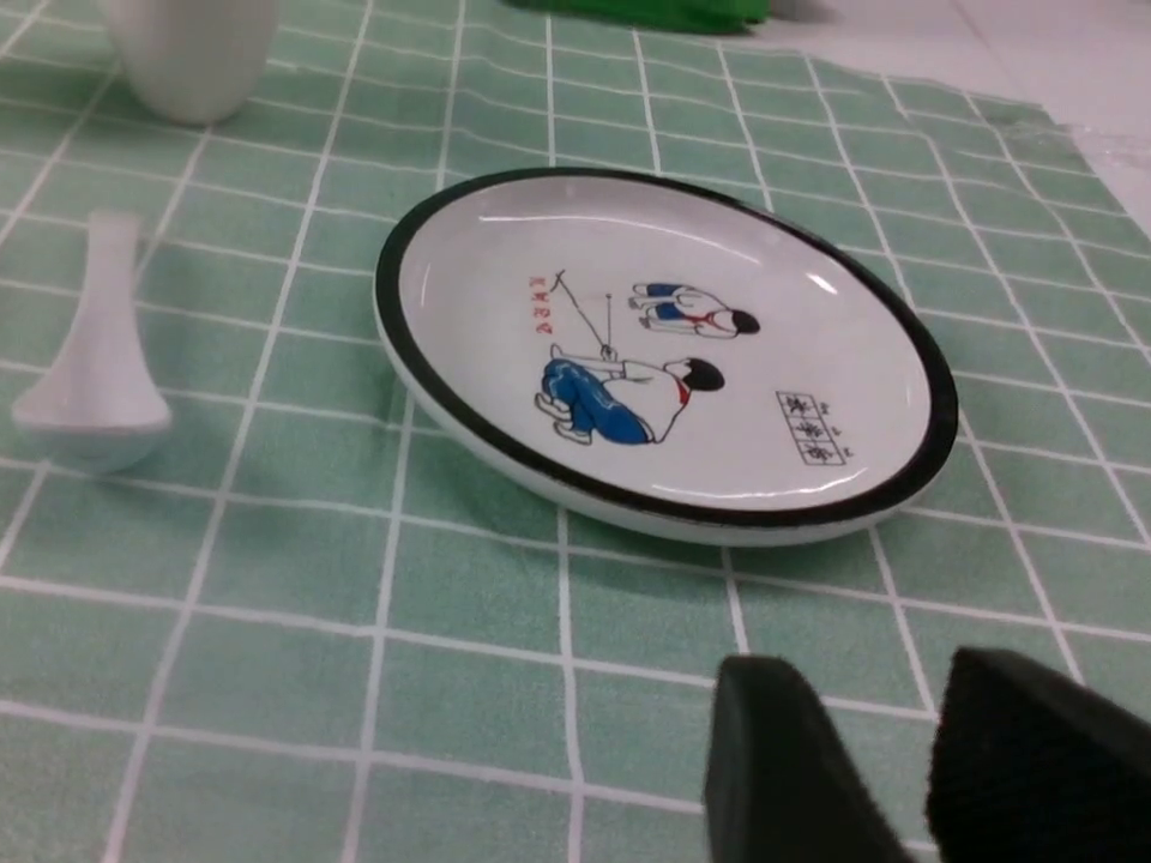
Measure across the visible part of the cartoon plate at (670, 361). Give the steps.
Real size ~ 18.6 cm
Edges: (379, 268), (951, 449)
Size in pixels = sqrt((951 - 379)**2 + (449 - 268)**2) = 600 px
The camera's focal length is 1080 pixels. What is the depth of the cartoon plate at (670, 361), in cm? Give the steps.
Distance = focal length * real size / size in pixels = 1080 * 18.6 / 600 = 33.5 cm
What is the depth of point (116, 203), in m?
0.393
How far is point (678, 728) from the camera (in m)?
0.267
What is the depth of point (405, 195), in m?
0.431
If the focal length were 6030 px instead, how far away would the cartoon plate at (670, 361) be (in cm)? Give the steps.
Distance = focal length * real size / size in pixels = 6030 * 18.6 / 600 = 186.9 cm
